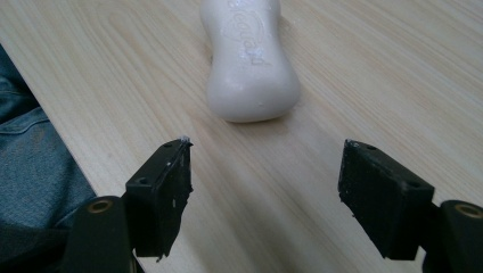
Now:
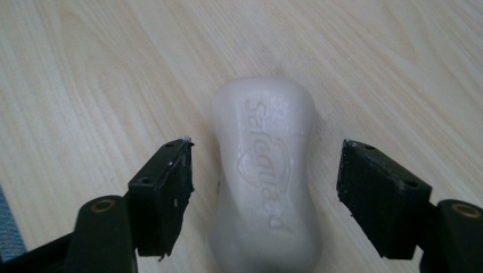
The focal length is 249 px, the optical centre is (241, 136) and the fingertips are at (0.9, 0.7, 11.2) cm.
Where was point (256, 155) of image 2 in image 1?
[237, 23]
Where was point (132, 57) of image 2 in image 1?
[133, 0]
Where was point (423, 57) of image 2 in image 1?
out of view
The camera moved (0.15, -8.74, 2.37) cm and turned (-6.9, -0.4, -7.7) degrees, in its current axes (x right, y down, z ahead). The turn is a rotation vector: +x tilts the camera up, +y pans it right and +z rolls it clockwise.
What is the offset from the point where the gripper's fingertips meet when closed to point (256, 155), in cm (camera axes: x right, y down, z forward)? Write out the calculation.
Same point in image 1: (237, 23)
Lens distortion: small
With the camera's turn undone = (237, 23) rotated by (6.9, 0.4, 7.7) degrees = (257, -15)
Disparity in y = -15 - 155 = -170 px
Pixels from centre = -15 - 136 = -151 px
Depth = (focal length * move down - pixels from centre * move ahead) / disparity = (249 * (-8.74) - (-151) * 2.37) / (-170) = (-2176.26 - (-357.87)) / (-170) = -1818.39 / (-170) = 10.7 cm
Right of the camera = (x - centre x) * depth / focal length = (256 - 241) * 10.7 / 249 = 0.6 cm
Down from the camera = (y - centre y) * depth / focal length = (155 - 136) * 10.7 / 249 = 0.8 cm
From the fingertips = (right, down, depth) - fingertips = (0.6, 0.8, 10.7) - (0.9, 0.7, 11.2) = (-0.3, 0.1, -0.5) cm
Between the fingers? yes
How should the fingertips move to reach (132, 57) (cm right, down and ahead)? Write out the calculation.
Same point in image 1: (133, 0)
Lens distortion: small
With the camera's turn undone = (133, 0) rotated by (6.9, 0.4, 7.7) degrees = (149, -56)
Disparity in y = -56 - 57 = -113 px
Pixels from centre = -56 - 136 = -192 px
Depth = (focal length * move down - pixels from centre * move ahead) / disparity = (249 * (-8.74) - (-192) * 2.37) / (-113) = (-2176.26 - (-455.04)) / (-113) = -1721.22 / (-113) = 15.2 cm
Right of the camera = (x - centre x) * depth / focal length = (132 - 241) * 15.2 / 249 = -6.7 cm
Down from the camera = (y - centre y) * depth / focal length = (57 - 136) * 15.2 / 249 = -4.8 cm
From the fingertips = (right, down, depth) - fingertips = (-6.7, -4.8, 15.2) - (0.9, 0.7, 11.2) = (-7.6, -5.5, 4.0) cm
Between the fingers? no
